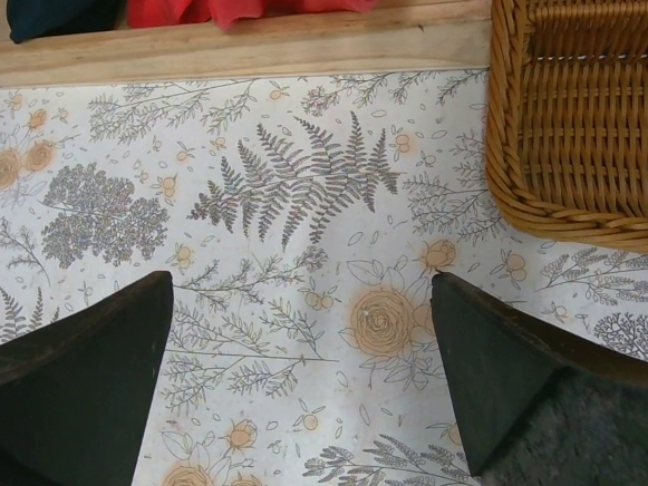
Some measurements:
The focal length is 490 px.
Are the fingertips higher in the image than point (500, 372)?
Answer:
yes
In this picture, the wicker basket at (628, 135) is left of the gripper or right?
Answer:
right
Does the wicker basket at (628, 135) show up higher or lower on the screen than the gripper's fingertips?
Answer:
higher
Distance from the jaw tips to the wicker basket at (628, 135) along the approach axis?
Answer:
about 14.0 centimeters
